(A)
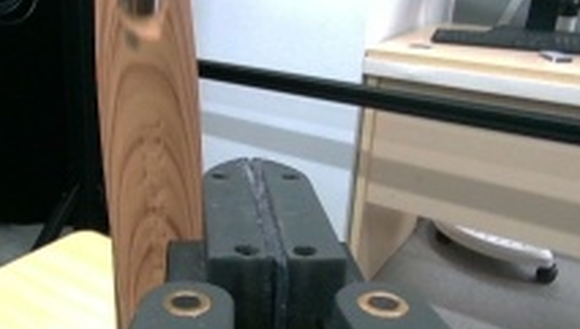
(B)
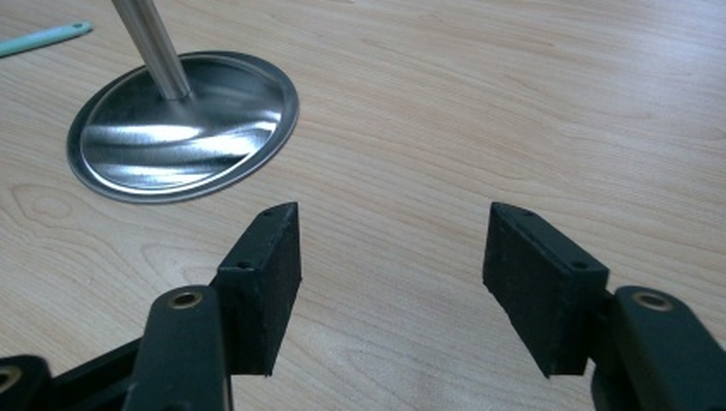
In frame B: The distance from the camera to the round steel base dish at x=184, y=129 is 0.23 meters.
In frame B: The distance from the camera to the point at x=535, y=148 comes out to 0.23 meters.
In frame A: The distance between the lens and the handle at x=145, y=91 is 0.13 meters.
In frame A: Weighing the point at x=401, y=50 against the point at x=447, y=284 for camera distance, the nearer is the point at x=401, y=50.
